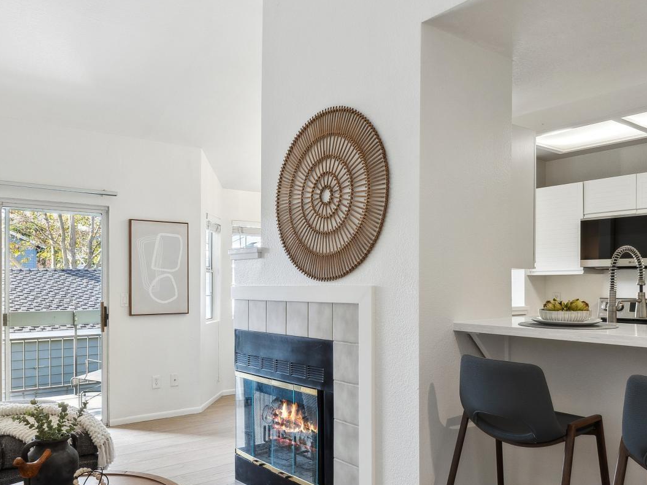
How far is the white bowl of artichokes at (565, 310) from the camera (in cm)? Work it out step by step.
Opposite edges: (538, 311), (591, 313)
Real span ≈ 20.2 cm
Span in pixels = √((591 − 538)² + (313 − 311)²) = 53 px
Focal length ≈ 570 px
Distance from the camera = focal length × real span ÷ span in pixels = 570 × 20.2 ÷ 53 = 217.2 cm
